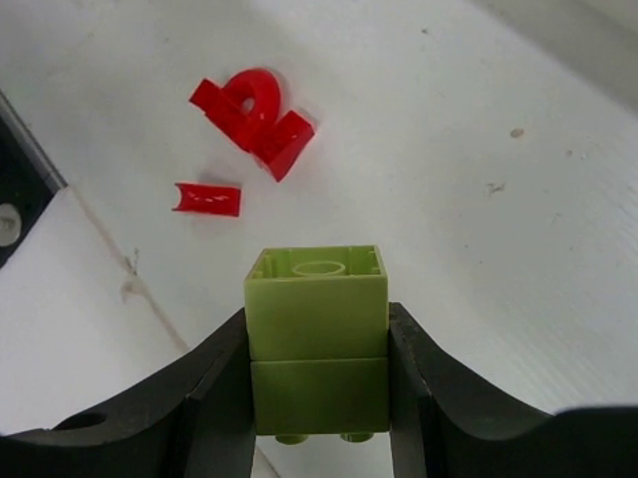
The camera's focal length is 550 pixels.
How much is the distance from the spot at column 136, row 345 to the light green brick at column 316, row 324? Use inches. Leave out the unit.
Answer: 9.4
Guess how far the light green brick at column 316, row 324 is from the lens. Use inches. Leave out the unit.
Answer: 4.8
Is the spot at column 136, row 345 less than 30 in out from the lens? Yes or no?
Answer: Yes
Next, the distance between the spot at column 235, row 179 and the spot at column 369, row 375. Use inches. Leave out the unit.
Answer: 8.1
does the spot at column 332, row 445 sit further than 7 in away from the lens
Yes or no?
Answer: Yes
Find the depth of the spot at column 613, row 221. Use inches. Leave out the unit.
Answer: 8.8
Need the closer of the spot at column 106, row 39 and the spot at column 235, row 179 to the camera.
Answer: spot at column 235, row 179
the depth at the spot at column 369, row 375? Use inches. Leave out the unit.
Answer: 4.8
